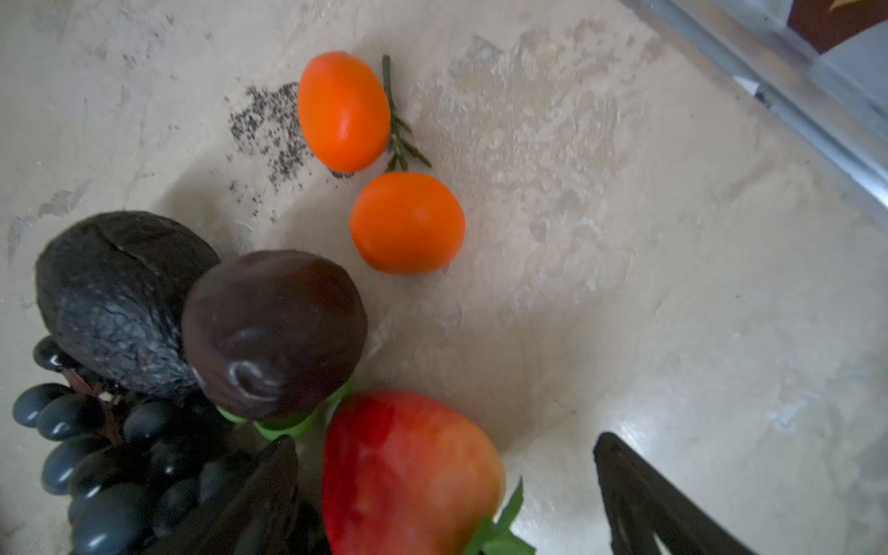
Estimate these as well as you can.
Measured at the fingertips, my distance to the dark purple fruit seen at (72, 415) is 6.3 inches.
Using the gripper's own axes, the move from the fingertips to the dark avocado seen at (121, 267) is 4.6 inches to the left, 1.6 inches up and 1.5 inches forward.
